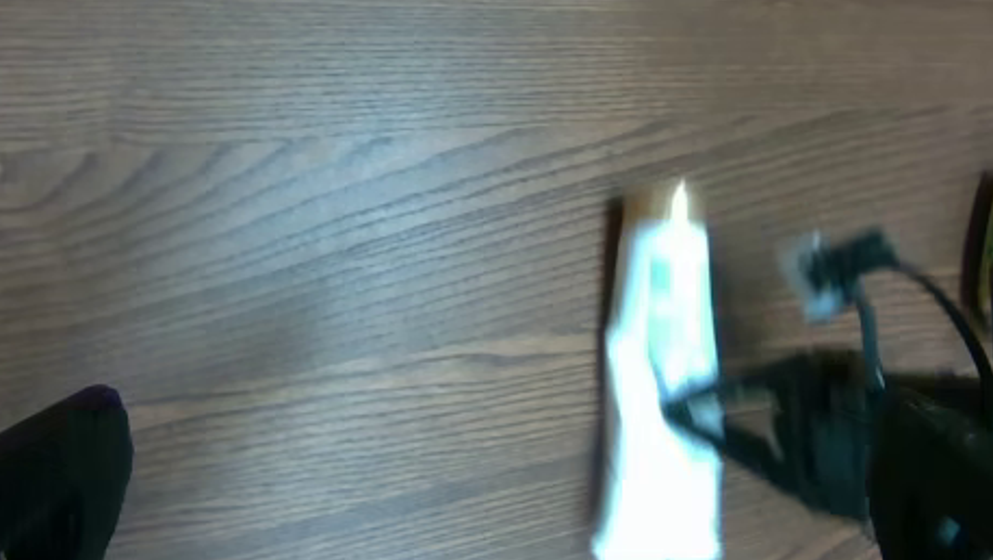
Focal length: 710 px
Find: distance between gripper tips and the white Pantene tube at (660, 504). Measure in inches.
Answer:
The fingertips are 14.0 inches from the white Pantene tube.
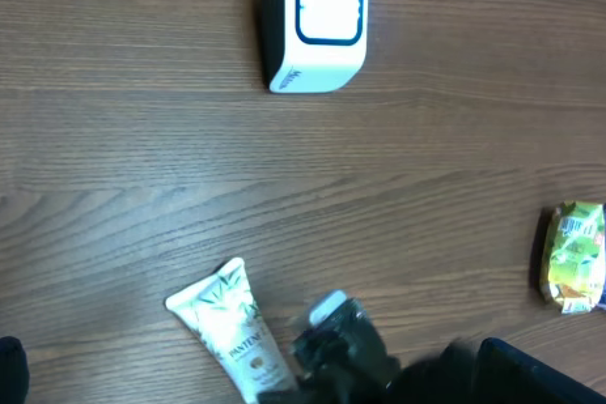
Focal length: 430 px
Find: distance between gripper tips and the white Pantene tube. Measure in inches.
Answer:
The fingertips are 11.0 inches from the white Pantene tube.
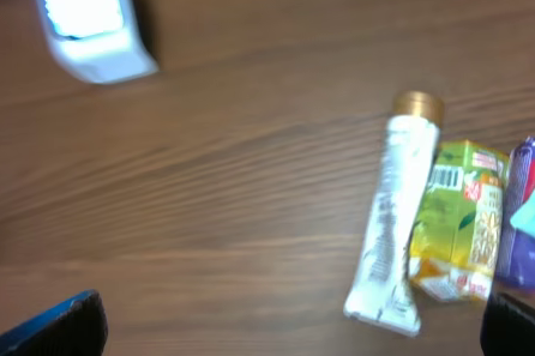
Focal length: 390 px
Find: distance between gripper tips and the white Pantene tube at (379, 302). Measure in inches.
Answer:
The fingertips are 10.5 inches from the white Pantene tube.
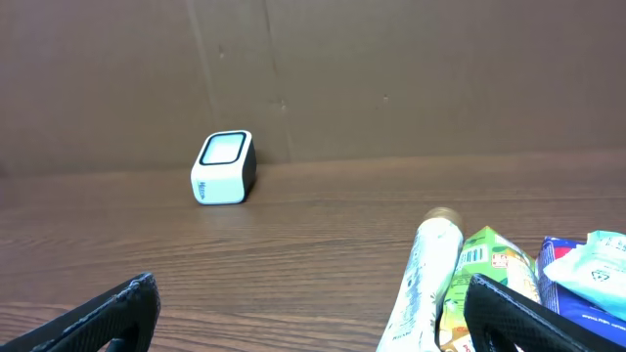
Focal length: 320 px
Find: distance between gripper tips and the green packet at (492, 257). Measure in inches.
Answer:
The fingertips are 9.6 inches from the green packet at (492, 257).
